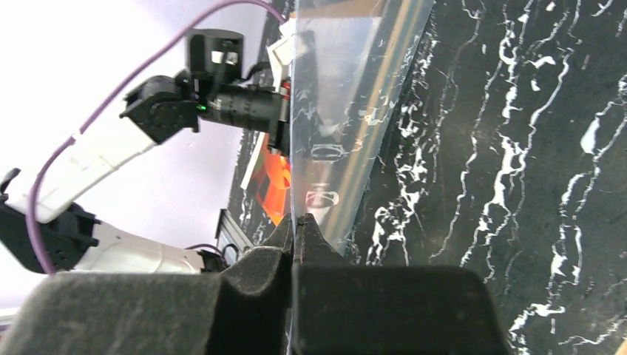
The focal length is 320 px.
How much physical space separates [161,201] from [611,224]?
867 mm

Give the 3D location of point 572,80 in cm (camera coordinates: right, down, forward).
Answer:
(20.8, -8.1, 25.5)

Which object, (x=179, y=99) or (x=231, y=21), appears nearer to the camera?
(x=179, y=99)

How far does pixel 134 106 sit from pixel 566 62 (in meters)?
0.44

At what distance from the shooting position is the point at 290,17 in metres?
0.69

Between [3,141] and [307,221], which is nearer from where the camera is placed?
[307,221]

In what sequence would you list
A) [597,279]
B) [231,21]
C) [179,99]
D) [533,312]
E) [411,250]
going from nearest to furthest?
[597,279], [533,312], [411,250], [179,99], [231,21]

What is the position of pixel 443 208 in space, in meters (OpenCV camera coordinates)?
(0.138, 0.030, 0.341)

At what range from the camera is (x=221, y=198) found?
92.1cm

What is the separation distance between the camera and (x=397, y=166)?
40.1cm

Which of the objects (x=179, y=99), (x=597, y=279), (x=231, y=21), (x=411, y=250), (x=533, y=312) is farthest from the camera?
(x=231, y=21)

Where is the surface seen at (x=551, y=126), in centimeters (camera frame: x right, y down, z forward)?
(19.8, -4.6, 26.4)

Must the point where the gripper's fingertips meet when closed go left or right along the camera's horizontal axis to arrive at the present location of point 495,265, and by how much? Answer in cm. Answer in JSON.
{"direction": "right", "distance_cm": 17.3}

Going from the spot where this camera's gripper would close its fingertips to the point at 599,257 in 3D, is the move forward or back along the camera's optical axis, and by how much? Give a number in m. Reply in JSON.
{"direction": "forward", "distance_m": 0.081}

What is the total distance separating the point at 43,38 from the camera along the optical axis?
2.089 ft

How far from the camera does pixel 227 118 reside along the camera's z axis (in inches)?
16.80

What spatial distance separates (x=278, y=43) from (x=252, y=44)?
485 mm

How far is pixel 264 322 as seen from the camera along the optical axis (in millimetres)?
52

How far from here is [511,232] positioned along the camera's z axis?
28.2 centimetres

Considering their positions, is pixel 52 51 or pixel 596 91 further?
pixel 52 51

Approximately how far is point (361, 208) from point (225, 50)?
26.9cm

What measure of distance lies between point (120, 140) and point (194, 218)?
53.4 cm

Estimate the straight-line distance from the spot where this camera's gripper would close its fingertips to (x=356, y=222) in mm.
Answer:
314

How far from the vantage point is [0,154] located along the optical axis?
0.66 meters

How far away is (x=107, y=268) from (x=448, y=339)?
57.1 centimetres

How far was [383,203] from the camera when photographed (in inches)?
16.28

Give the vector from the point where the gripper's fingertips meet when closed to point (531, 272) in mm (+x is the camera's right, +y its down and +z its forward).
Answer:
(190, 59, 115)
